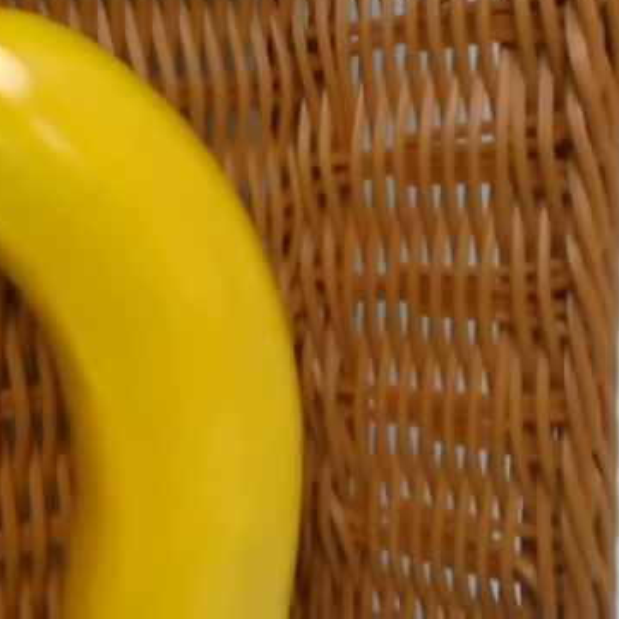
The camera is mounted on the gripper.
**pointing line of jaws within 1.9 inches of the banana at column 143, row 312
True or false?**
True

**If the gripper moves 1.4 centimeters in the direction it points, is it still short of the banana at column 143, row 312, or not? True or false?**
True

